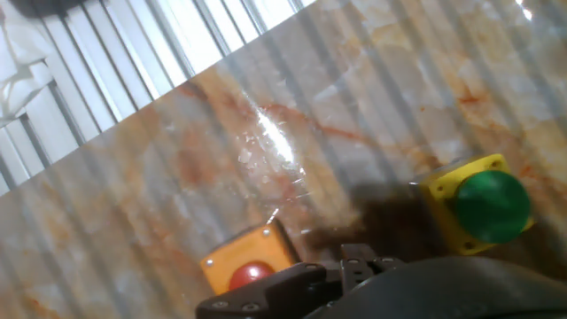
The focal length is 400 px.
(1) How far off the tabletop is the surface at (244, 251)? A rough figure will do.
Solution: 65 millimeters
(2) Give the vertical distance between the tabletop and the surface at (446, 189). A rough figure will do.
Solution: 67 millimeters
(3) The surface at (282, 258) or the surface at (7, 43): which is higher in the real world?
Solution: The surface at (282, 258)
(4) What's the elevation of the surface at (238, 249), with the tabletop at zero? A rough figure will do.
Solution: 64 millimeters
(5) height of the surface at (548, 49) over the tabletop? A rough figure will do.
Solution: 0 millimeters
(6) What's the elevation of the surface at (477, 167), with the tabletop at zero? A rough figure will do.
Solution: 68 millimeters
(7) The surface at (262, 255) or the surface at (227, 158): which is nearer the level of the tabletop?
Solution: The surface at (227, 158)
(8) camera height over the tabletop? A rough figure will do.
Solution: 423 millimeters
